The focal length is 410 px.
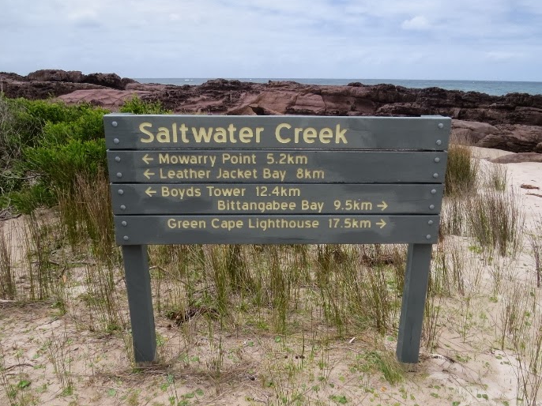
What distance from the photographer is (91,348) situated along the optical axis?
283 centimetres

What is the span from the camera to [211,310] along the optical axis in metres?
3.26

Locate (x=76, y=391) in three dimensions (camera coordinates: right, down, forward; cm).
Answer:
(-115, 111, 246)

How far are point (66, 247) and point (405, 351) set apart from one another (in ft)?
11.7

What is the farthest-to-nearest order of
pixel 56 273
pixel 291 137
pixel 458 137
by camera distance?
1. pixel 458 137
2. pixel 56 273
3. pixel 291 137

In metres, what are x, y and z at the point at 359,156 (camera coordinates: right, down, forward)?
(0.50, -0.26, 2.32)

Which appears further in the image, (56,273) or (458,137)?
(458,137)

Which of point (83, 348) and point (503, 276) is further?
point (503, 276)

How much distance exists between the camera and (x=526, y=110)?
757 inches

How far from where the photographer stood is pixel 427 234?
243 cm

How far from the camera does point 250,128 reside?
7.46 feet

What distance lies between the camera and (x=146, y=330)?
2623 millimetres

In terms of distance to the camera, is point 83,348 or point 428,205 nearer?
point 428,205

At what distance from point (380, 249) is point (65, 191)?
374 centimetres

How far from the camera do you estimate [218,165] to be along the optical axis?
2.32 m

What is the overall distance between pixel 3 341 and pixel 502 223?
4923 mm

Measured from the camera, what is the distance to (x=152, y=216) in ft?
7.85

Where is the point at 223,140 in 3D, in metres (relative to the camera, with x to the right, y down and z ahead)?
(-0.26, -0.35, 2.28)

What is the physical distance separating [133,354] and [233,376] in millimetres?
682

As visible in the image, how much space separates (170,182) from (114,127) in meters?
0.41

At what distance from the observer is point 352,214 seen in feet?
7.89

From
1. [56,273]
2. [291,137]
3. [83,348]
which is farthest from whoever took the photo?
[56,273]

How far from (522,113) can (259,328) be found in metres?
20.3
